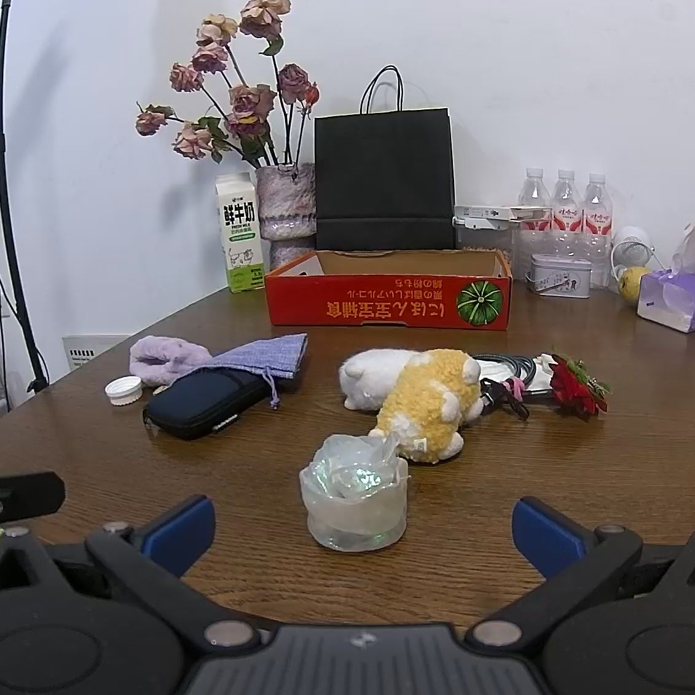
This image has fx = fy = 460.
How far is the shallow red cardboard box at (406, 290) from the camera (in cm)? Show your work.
True span ≈ 32.1 cm
Edges: (266, 290), (510, 290)
Span in pixels = 510 − 266 = 244 px
Distance = focal length × true span / span in pixels = 460 × 32.1 / 244 = 60.5 cm
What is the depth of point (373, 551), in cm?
24.4
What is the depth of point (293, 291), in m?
0.59
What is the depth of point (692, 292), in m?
0.55
